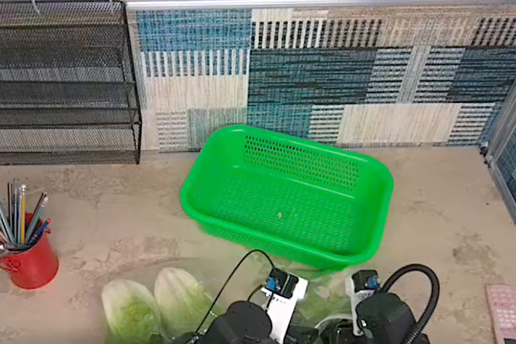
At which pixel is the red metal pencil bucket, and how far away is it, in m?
(32, 269), 1.039 m
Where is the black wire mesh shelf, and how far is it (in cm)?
(26, 82), 111.4 cm
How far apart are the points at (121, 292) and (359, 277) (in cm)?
38.8
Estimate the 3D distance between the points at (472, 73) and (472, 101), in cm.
7.8
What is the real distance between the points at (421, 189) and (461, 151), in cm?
17.4
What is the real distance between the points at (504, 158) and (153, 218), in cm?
79.5
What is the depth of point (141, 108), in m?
1.156
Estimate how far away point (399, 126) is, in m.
1.232
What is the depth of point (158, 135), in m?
1.219
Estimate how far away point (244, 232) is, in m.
0.969
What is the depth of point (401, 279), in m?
0.768
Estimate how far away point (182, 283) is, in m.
0.929
